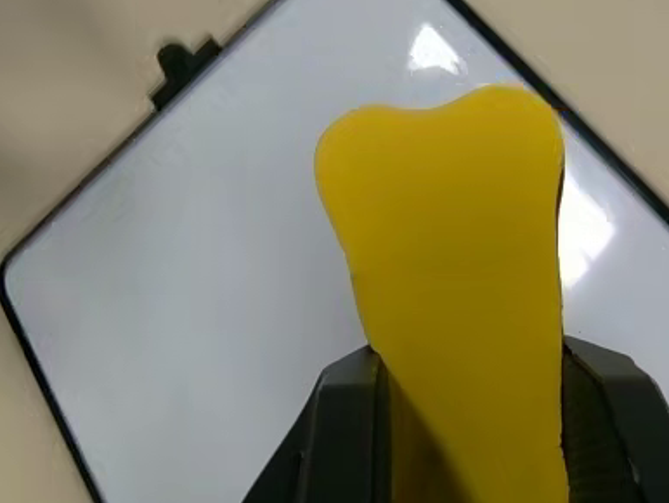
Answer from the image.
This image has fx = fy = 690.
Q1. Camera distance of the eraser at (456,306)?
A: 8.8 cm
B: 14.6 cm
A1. A

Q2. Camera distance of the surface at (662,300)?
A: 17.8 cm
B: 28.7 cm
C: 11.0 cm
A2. A

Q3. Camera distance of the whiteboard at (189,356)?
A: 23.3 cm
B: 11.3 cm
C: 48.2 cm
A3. A

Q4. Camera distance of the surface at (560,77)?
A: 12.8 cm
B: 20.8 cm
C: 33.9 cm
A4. B

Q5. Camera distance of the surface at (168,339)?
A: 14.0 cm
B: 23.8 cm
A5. B

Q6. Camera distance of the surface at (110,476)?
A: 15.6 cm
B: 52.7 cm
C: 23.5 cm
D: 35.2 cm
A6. C

